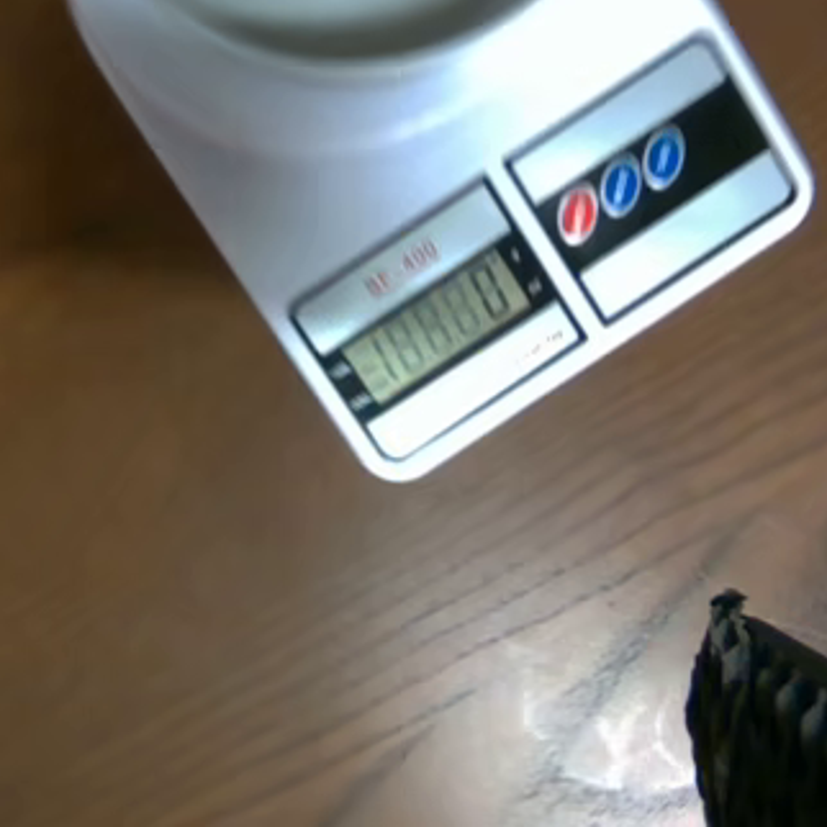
[request] I'm curious how wide the display at <481, 299> is. Report lengths in centimetres. Leave out the unit.
[reply] 2.0
[request] Need to know how long the display at <481, 299> is before moving on. Report lengths in centimetres. Leave out the unit.
[reply] 5.2
[request] How far is the display at <481, 299> away from the scale at <476, 193>, in centimetres? Leave out the unit.
[reply] 2.9
